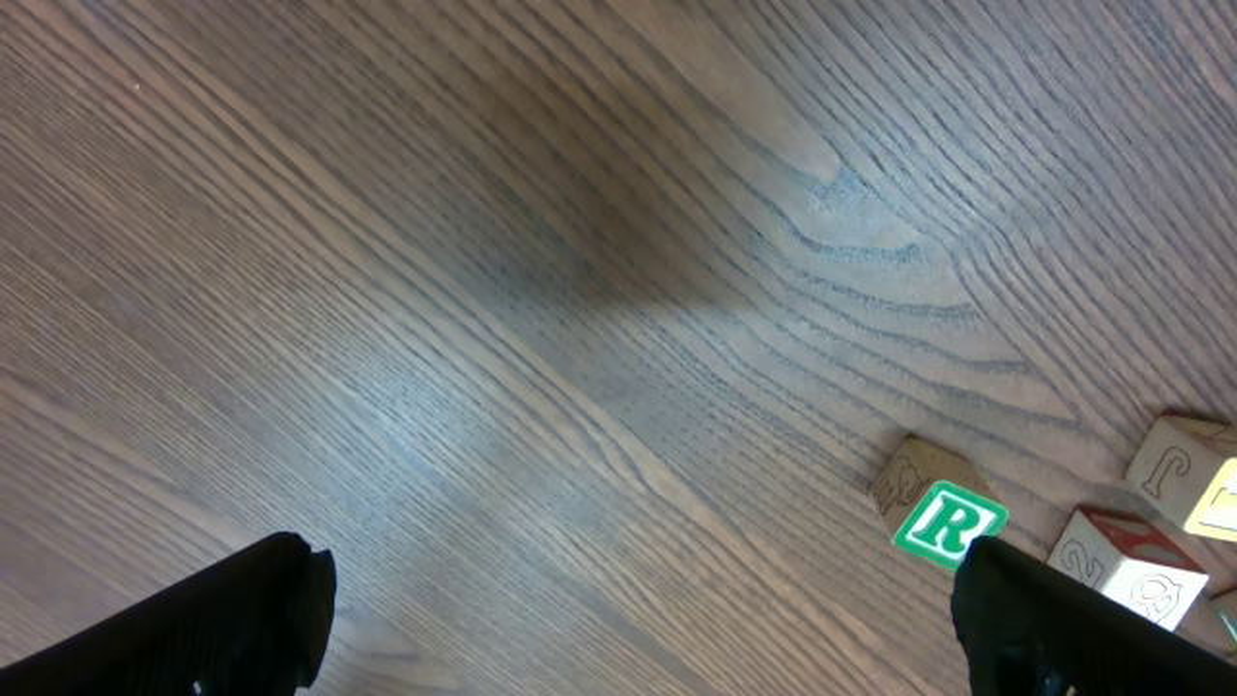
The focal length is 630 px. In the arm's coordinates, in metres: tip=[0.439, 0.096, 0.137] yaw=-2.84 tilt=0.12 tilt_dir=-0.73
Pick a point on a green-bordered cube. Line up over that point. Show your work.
Green-bordered cube: pixel (938, 503)
Where the gripper would land: (642, 308)
Error right in the picture ~ 0.103 m
Error up in the picture ~ -0.056 m
Picture right, in the arm's axes = (cos(yaw), sin(yaw)) = (cos(-2.84), sin(-2.84)) = (-0.955, -0.297)
Picture up, in the arm's axes = (-sin(yaw), cos(yaw)) = (0.297, -0.955)
Move = error right * picture right + error up * picture up = 0.103 * (-0.955, -0.297) + (-0.056) * (0.297, -0.955) = (-0.115, 0.023) m
New position = tip + move = (0.439, 0.096) + (-0.115, 0.023) = (0.324, 0.119) m
Distance to move = sqrt((-0.115)**2 + 0.023**2) = 0.117 m
Lined up before moving (within 0.02 m)? 0.117 >= 0.02, so no
